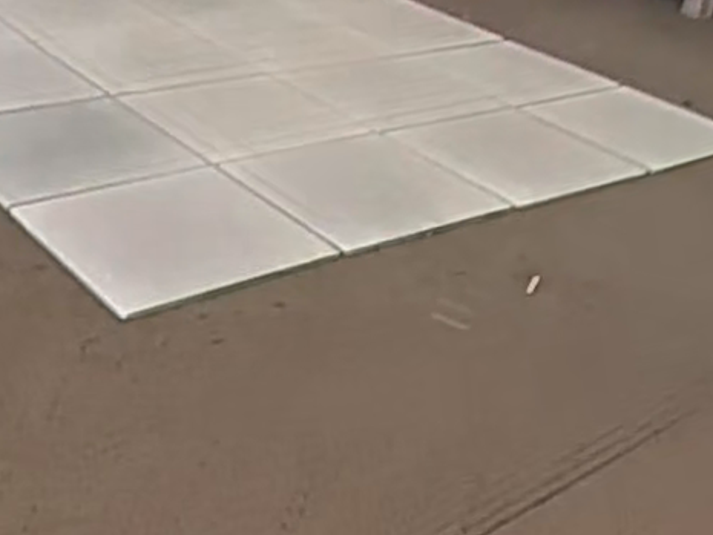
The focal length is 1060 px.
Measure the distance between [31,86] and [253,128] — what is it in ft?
1.342

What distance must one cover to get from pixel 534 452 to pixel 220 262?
18.15 inches

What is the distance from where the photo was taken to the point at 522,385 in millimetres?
1113

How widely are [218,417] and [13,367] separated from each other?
0.749 ft

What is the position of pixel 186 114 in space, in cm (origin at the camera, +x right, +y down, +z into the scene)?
(-27.0, -24.3, 168.3)

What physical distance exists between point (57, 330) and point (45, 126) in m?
0.572

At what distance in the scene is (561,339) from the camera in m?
1.200

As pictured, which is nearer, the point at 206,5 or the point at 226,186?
the point at 226,186

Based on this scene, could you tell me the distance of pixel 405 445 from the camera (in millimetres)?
1001

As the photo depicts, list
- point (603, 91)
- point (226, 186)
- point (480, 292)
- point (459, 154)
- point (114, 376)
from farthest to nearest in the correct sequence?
point (603, 91), point (459, 154), point (226, 186), point (480, 292), point (114, 376)

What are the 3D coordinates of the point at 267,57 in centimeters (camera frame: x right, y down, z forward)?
(-16.6, -39.2, 198.6)

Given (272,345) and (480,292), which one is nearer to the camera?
(272,345)

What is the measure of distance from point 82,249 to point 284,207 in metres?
0.286

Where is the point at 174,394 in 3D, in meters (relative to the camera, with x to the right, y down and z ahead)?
(-0.177, 0.124, 1.029)

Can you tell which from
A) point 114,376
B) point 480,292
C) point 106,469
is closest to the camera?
point 106,469

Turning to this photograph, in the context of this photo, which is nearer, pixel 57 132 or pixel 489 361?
pixel 489 361

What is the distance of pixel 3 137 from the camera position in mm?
1565

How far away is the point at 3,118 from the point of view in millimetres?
1623

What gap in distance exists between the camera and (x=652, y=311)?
4.159 feet

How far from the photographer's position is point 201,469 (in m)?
0.928

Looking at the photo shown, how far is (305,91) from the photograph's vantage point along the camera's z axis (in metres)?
1.854

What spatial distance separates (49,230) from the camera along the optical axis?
1327 millimetres

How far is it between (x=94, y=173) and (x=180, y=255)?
26.4 centimetres
